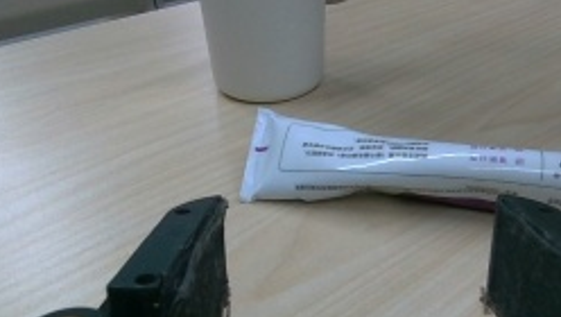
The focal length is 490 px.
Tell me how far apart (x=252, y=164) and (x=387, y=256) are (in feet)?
0.248

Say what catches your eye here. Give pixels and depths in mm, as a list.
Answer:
- cup [261,10]: 264 mm
- tube [496,170]: 177 mm

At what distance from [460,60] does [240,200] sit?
0.204 m

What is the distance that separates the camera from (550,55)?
13.17 inches

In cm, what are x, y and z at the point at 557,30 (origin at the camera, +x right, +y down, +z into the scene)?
(21.9, -10.1, 37.7)

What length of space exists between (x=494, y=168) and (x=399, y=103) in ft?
0.371

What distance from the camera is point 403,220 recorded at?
0.199 metres

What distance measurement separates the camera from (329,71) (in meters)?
0.328

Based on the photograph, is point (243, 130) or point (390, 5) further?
point (390, 5)

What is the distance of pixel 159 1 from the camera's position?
5.345 feet

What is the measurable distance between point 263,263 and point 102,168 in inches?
4.23

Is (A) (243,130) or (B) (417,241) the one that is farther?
(A) (243,130)

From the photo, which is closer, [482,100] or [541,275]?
[541,275]

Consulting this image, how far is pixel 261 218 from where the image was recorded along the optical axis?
0.206 meters

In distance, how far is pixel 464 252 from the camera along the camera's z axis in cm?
18.1

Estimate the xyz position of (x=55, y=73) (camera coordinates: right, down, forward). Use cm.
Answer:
(-15.6, -5.8, 35.8)

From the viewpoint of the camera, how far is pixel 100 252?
0.196m

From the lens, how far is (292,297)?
0.555ft
